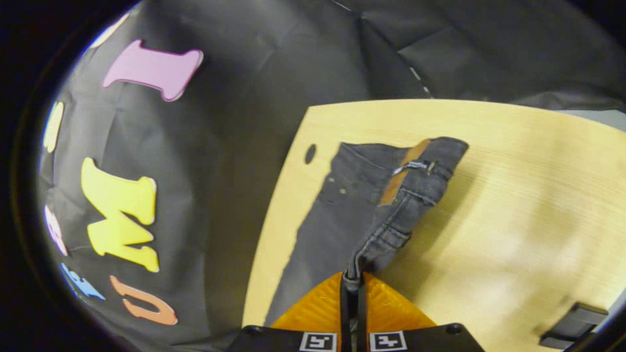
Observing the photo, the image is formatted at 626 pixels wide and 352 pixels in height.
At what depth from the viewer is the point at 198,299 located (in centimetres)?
59.7

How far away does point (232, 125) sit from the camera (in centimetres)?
56.5

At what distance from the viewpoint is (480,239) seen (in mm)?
144

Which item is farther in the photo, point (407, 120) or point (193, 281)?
point (193, 281)

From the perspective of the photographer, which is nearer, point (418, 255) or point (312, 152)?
point (418, 255)

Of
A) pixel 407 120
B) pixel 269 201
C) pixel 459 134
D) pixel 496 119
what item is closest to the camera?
pixel 496 119

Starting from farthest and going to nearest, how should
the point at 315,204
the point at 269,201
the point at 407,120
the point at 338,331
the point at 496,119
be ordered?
the point at 269,201 > the point at 315,204 > the point at 407,120 > the point at 496,119 > the point at 338,331

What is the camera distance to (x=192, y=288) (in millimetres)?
579

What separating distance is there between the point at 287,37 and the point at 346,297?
743 mm

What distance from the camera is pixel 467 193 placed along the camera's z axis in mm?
172

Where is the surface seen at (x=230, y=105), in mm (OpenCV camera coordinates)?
(-244, -228, 548)

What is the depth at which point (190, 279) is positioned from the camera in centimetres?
57.3

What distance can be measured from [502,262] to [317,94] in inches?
26.57

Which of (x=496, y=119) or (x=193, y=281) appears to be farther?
(x=193, y=281)

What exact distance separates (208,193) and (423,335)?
2.035 ft

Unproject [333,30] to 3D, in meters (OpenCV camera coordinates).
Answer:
(0.036, -0.546, 0.542)

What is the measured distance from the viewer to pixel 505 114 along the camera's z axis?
14.9 centimetres

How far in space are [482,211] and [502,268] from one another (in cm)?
6.8

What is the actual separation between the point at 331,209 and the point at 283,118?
0.413 meters

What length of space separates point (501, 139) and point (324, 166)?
34.2cm

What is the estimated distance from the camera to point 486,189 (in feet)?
0.508

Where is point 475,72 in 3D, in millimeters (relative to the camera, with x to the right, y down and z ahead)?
(597, -484, 546)

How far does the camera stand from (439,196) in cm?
12.5
